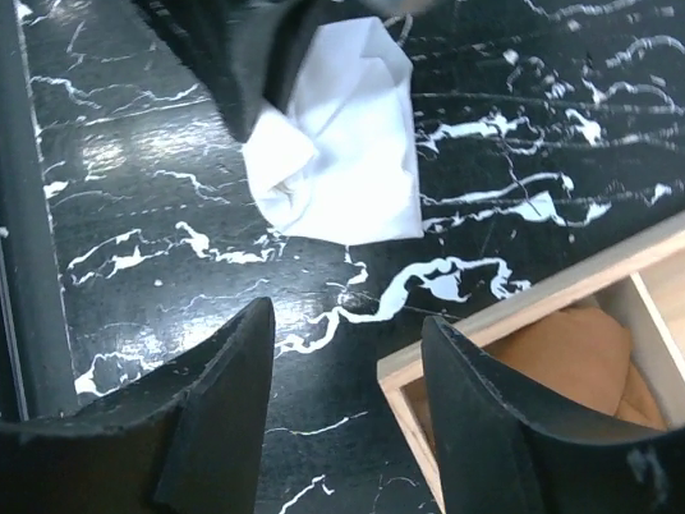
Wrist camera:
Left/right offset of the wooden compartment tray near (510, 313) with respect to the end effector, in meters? 0.069 m to the right
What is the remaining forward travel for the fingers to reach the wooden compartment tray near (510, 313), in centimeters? about 3.6 cm
